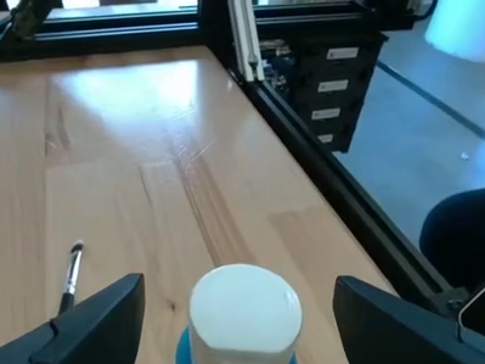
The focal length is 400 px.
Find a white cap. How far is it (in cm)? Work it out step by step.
Pixel: (244, 304)
Opposite edges: (188, 329), (298, 334)
Span in pixels = √((298 - 188)² + (334 - 329)²) = 110 px
Physical span ≈ 2.4 cm
Depth = focal length · physical span / span in pixels = 400 · 2.4 / 110 = 8.7 cm
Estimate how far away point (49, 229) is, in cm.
24.6
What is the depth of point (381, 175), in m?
1.630
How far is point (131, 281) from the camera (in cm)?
9.8
